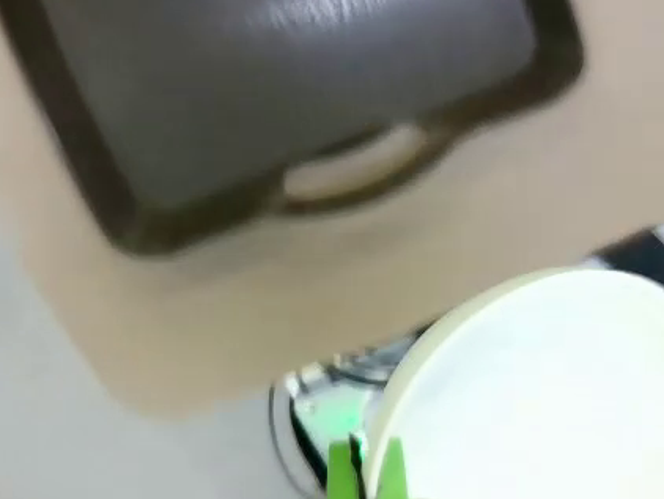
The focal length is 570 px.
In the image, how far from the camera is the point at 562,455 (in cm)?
14.9

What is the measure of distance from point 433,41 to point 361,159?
8.0 cm

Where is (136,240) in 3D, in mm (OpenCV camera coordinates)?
(-112, -6, 313)

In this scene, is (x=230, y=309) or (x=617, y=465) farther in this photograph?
(x=230, y=309)

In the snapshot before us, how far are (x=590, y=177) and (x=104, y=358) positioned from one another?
34.5 cm

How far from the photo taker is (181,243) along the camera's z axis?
0.320 m

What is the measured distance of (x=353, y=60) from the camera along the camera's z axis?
0.975 ft

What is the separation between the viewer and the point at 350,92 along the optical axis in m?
0.305

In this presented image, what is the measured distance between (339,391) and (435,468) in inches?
14.77

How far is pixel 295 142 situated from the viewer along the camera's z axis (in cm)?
31.2

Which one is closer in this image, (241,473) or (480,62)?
(480,62)

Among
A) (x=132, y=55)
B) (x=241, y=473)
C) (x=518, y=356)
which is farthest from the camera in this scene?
(x=241, y=473)

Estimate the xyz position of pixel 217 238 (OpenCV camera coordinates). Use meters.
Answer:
(-0.066, -0.006, 0.324)

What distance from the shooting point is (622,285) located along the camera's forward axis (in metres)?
0.129

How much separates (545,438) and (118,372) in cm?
27.9

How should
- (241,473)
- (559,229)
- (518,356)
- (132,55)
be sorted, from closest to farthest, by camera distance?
(518,356) → (132,55) → (559,229) → (241,473)

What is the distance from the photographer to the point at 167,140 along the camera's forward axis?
0.965 ft

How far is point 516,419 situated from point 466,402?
0.70 inches

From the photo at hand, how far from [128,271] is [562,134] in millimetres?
286

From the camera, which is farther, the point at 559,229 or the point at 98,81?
the point at 559,229

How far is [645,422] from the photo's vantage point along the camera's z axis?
5.72 inches

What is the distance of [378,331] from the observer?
37.5cm

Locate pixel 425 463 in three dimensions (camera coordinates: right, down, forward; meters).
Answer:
(0.025, 0.056, 0.141)
